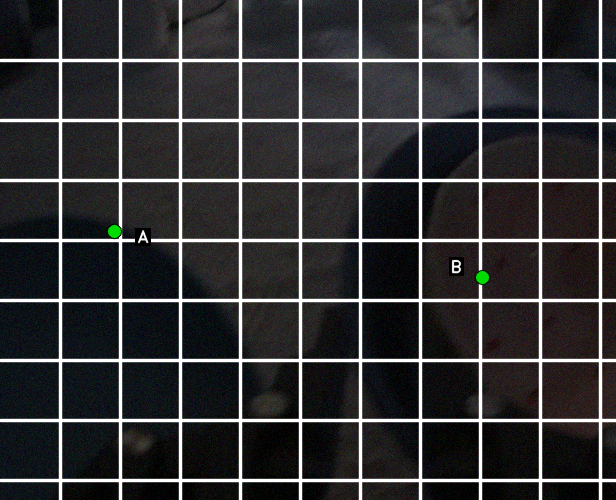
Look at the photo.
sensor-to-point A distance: 0.16 metres
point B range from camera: 0.15 metres
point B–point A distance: 0.14 metres
